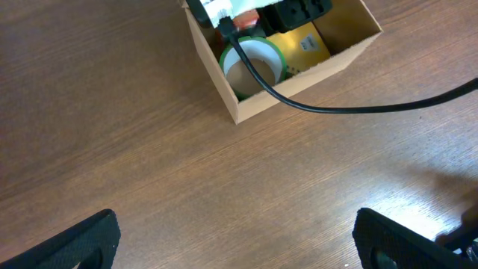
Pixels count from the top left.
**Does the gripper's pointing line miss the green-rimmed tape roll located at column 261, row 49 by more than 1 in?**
Yes

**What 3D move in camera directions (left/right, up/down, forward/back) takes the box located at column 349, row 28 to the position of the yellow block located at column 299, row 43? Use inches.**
2.2 in left, 0.2 in down, 1.6 in forward

